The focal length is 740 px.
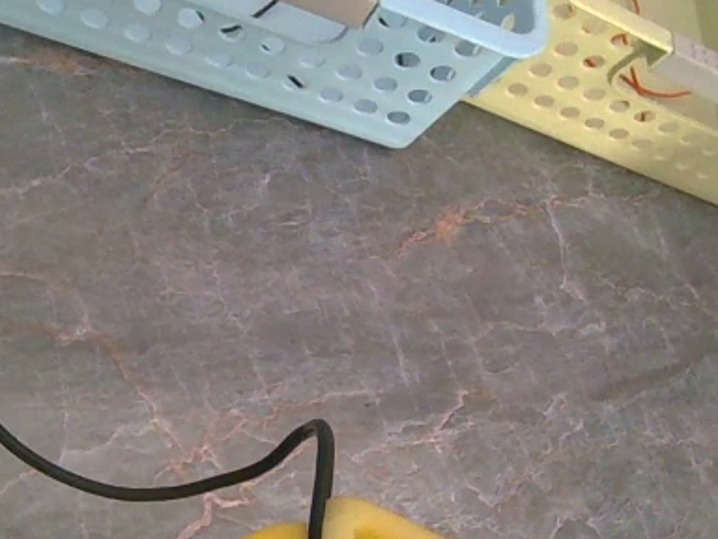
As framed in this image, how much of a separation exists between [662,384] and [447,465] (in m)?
0.12

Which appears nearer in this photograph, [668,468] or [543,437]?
[543,437]

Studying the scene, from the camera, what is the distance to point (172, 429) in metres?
0.23

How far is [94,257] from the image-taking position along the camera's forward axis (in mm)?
235

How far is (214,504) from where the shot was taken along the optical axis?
223mm

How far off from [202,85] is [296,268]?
77 millimetres

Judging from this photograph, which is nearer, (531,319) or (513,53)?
(513,53)

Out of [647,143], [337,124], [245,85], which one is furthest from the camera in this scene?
[647,143]

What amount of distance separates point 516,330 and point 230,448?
134mm

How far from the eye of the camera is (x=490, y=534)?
0.27m

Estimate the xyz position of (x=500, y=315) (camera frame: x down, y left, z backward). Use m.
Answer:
(0.019, -0.058, -0.307)

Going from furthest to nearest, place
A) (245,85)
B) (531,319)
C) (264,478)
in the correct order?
(531,319), (245,85), (264,478)

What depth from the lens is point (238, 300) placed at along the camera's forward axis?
25.3cm

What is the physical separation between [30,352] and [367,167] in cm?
15.2

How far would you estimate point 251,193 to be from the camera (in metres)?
0.27

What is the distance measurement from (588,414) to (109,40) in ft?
0.77

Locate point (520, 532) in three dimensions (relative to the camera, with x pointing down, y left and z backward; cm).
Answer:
(9.6, -5.9, -27.1)

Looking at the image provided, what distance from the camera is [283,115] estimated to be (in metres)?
0.29

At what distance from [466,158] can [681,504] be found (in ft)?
0.56

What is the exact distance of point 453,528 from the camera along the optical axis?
0.850 feet

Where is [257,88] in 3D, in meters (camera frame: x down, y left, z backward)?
(-0.067, 0.038, -0.272)

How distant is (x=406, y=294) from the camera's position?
0.948 feet

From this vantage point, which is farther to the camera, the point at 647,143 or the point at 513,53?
the point at 647,143
